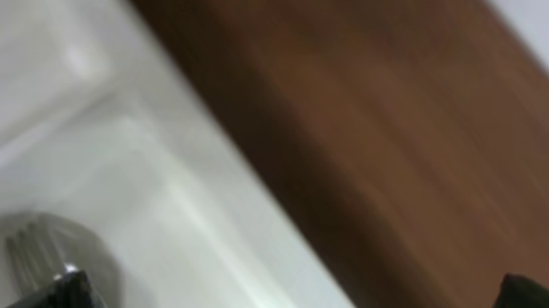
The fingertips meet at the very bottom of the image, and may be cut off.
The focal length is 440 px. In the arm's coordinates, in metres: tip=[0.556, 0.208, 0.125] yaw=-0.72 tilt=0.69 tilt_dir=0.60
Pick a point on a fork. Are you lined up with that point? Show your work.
Fork: pixel (40, 263)
Spot straight below the gripper: (243, 263)
Offset right in the picture ≈ -0.092 m
Offset up in the picture ≈ 0.000 m
Picture right, in the arm's axes = (cos(yaw), sin(yaw)) = (cos(-0.72), sin(-0.72)) = (0.752, -0.659)
Picture up, in the arm's axes = (-sin(yaw), cos(yaw)) = (0.659, 0.752)
Move = offset right × picture right + offset up × picture up = -0.092 × (0.752, -0.659) + 0.000 × (0.659, 0.752) = (-0.069, 0.061) m
Target = tip + move = (0.556, 0.208) + (-0.069, 0.061) = (0.487, 0.269) m
Distance to move = √((-0.069)² + 0.061²) = 0.092 m
Lined up (within 0.02 m)? 0.092 ≥ 0.02, so no
